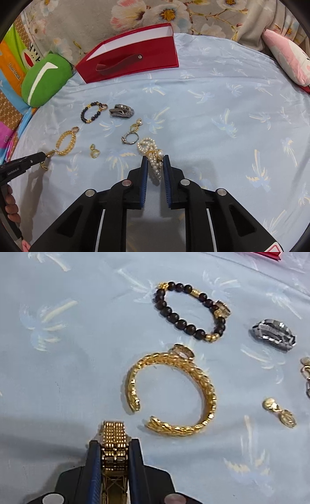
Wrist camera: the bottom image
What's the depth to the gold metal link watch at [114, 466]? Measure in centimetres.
11.3
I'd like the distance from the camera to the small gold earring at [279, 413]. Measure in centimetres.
20.0
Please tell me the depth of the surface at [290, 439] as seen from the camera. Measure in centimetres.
19.0
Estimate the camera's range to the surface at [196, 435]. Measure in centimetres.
16.9
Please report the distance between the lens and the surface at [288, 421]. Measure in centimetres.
19.8
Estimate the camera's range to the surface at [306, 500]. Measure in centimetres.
16.6
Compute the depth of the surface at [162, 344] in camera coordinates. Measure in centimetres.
20.3
